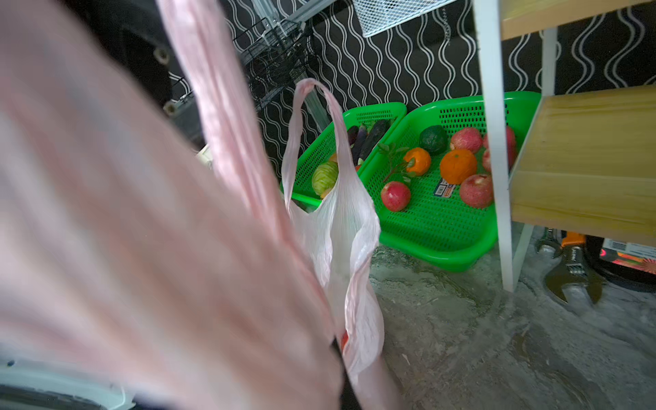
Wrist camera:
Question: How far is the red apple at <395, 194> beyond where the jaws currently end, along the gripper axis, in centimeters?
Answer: 36.7

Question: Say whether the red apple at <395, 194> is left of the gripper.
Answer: No.

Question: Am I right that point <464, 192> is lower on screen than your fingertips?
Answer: No.

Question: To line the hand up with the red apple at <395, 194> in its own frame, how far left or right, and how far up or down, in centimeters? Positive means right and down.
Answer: [16.9, 11.9]

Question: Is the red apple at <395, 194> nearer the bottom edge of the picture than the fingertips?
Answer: No.

